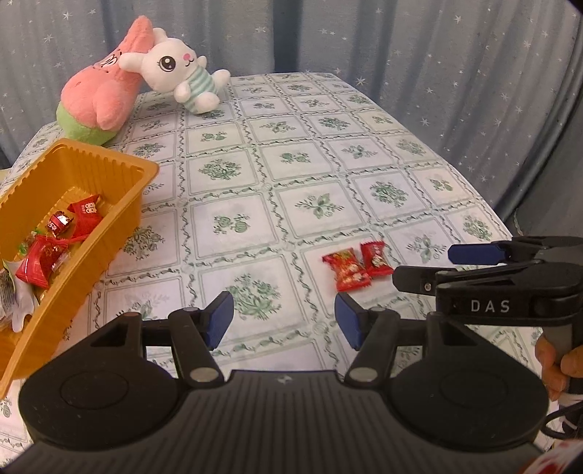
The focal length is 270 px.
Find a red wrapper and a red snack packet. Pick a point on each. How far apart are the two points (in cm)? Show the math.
Red wrapper: pixel (51, 247), depth: about 21.5 cm
Red snack packet: pixel (351, 275), depth: about 23.5 cm
Offset in the image plane: about 31.4 cm
Depth offset = 23.5 - 21.5 = 2.0 cm
Total distance = sqrt(offset in the image plane^2 + depth offset^2) = sqrt(31.4^2 + 2.0^2) = 31.5 cm
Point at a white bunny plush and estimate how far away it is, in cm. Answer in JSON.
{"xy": [171, 66], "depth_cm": 34.4}
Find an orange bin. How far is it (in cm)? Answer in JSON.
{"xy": [71, 171], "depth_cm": 28.3}
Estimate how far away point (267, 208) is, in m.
0.299
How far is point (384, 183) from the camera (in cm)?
34.1
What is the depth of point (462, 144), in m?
0.908
